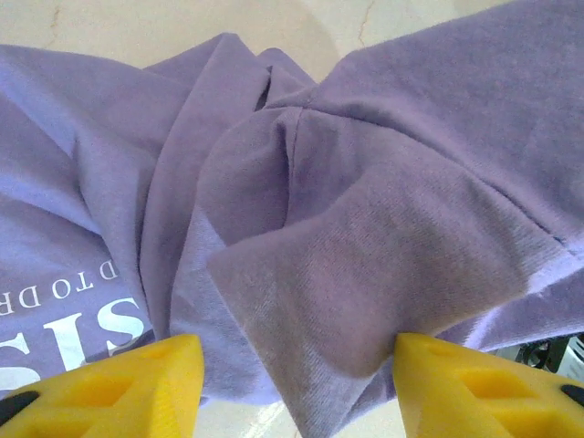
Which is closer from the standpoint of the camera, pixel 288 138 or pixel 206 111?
pixel 288 138

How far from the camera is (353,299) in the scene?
3.57 inches

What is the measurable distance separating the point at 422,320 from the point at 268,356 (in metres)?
0.04

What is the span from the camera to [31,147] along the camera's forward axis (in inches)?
6.24

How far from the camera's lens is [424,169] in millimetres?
90

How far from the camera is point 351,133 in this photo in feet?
0.37

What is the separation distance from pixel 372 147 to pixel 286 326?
55mm

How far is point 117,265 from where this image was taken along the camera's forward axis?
0.17 m

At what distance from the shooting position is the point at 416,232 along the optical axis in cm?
8.7

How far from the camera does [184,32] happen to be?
28.0cm

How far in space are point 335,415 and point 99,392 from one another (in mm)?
57

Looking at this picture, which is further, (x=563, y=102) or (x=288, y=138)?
(x=288, y=138)

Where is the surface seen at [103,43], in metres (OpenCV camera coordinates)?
(-0.133, -0.124, 0.251)

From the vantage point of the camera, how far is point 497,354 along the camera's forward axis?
1.095 feet

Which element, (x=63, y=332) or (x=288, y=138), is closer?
(x=288, y=138)

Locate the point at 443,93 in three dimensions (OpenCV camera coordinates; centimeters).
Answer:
(4.3, -3.6, 10.2)

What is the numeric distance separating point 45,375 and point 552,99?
21.9cm

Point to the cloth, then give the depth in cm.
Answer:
(365, 275), 9.1 cm
